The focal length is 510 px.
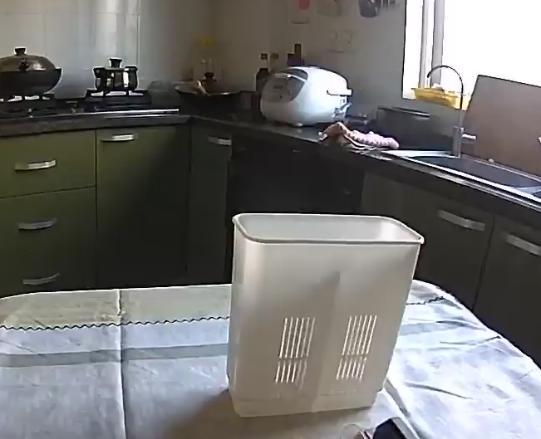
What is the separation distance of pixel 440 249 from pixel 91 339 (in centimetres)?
91.2

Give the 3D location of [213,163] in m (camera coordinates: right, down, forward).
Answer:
(-0.210, -0.212, 1.906)

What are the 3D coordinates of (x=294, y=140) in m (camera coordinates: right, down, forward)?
(0.077, -0.238, 1.540)

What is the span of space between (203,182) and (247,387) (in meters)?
1.637

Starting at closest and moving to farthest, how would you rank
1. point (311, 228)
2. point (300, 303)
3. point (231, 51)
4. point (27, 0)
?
point (300, 303), point (311, 228), point (27, 0), point (231, 51)

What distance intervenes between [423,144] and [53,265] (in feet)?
4.618

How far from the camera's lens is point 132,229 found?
1.969 metres

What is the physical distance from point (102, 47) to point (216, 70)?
57.8 centimetres

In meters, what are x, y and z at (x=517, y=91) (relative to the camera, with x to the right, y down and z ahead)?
(0.818, -0.426, 1.498)

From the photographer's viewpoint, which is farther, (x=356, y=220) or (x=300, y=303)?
(x=356, y=220)

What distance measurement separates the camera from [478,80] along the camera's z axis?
5.356ft

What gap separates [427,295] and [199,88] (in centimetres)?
156.2

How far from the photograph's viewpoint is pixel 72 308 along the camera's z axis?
1.796 feet

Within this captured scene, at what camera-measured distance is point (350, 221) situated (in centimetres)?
43.2

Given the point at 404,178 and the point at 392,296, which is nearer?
the point at 392,296

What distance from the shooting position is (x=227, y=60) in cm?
247.3

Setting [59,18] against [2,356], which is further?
[59,18]

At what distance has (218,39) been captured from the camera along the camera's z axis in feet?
8.308

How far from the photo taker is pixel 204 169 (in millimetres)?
1960

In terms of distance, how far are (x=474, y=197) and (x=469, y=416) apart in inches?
29.47

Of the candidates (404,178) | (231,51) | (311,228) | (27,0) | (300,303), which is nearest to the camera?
(300,303)

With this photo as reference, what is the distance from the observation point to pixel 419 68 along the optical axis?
188.4 centimetres

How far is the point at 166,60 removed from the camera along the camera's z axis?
2445 mm
